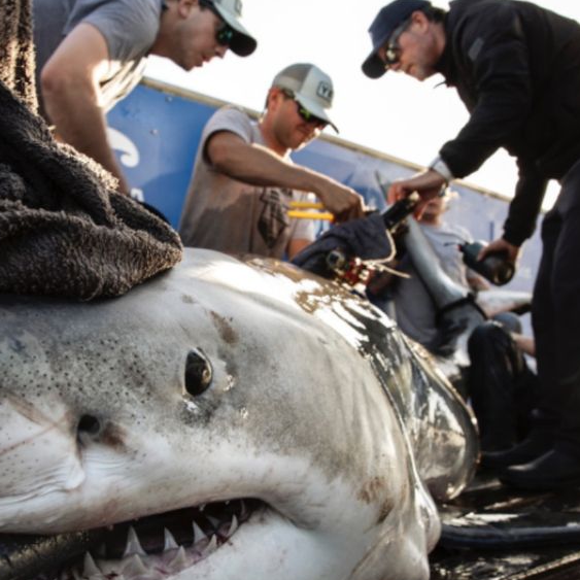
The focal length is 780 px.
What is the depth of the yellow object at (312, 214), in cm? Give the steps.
Edges: (287, 211), (332, 215)
Actual span ≈ 22.0 cm
Apparent span = √((332 - 287)² + (215 - 211)²) = 45 px
Distance = focal length × actual span / apparent span = 780 × 22.0 / 45 = 381.3 cm
